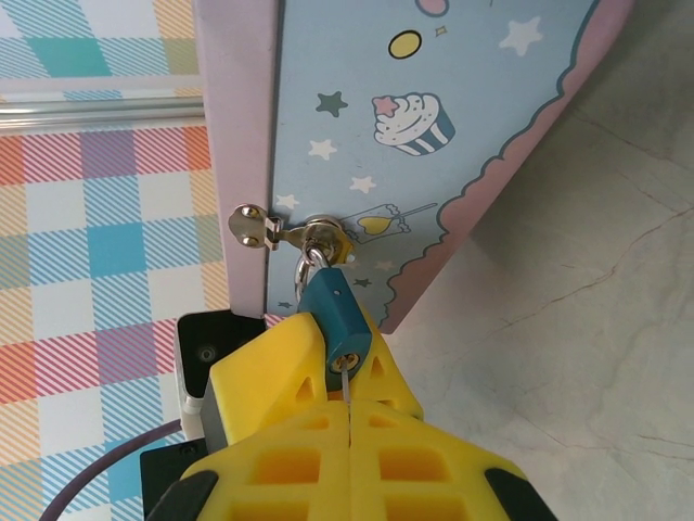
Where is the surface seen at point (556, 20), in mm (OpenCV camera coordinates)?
(40, -45, 79)

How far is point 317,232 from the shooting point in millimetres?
133

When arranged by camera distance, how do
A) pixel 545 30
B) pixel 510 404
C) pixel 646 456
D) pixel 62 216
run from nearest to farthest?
1. pixel 545 30
2. pixel 646 456
3. pixel 510 404
4. pixel 62 216

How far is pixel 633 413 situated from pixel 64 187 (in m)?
0.834

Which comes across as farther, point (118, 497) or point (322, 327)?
point (118, 497)

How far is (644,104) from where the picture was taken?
116mm

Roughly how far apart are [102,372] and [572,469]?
2.310ft

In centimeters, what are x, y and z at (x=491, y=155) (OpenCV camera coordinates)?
(3.8, -2.7, 10.8)

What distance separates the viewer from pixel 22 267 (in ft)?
2.230

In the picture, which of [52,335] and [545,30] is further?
[52,335]

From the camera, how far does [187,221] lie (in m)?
0.760

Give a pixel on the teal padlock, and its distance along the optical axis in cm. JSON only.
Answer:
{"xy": [332, 313], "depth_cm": 11.1}

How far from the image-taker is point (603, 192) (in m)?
0.132

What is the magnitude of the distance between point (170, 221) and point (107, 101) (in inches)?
9.20

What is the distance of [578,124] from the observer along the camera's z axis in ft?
0.451

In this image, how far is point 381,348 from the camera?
0.117 meters

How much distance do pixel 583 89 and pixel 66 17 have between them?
662mm

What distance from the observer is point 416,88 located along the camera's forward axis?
0.094 m
